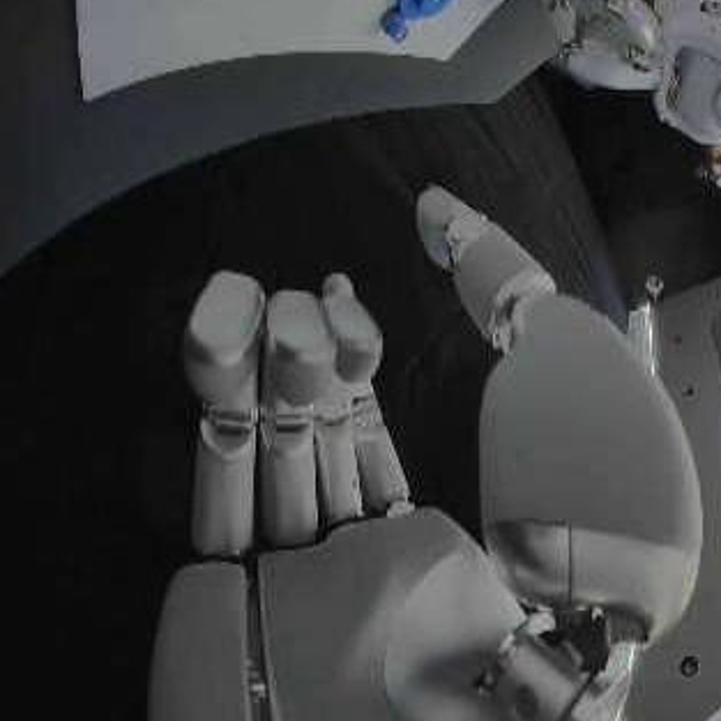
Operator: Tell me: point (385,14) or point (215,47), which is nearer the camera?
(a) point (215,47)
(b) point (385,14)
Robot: a
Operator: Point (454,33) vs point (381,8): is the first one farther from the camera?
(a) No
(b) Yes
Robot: b
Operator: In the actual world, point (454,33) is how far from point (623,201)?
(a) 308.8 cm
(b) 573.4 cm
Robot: a
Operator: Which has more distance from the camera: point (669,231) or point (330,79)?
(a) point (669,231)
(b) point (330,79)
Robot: a
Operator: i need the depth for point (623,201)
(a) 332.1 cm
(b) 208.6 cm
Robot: b
